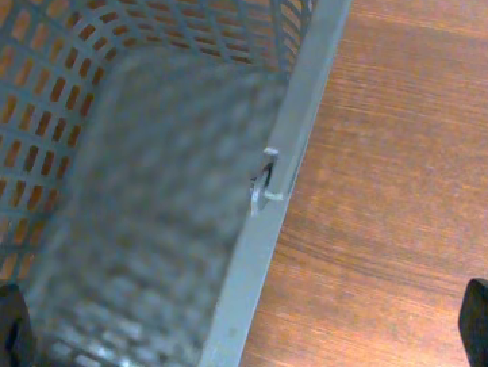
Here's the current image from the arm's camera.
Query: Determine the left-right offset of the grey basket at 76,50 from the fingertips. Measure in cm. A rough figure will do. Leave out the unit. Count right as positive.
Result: -18
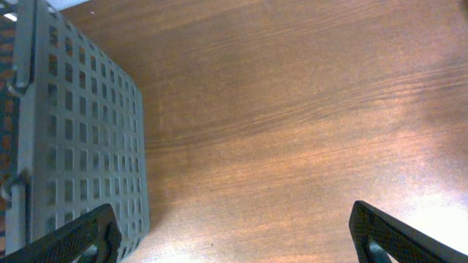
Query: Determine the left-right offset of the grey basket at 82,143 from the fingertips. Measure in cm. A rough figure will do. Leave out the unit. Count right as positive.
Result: -19
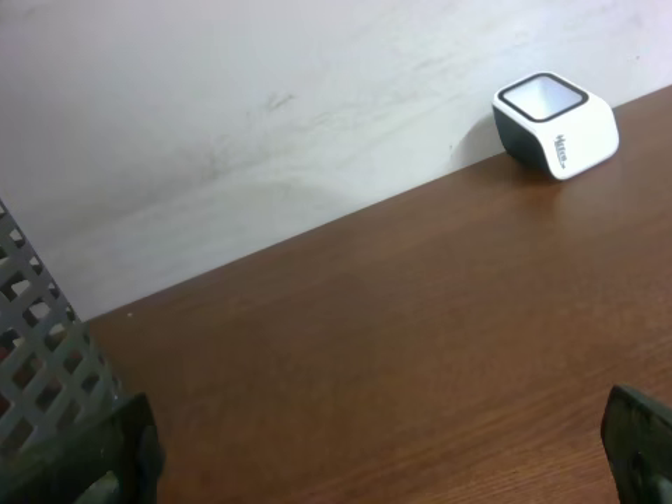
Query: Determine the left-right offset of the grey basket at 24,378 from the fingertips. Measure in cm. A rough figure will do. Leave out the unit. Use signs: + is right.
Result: -24
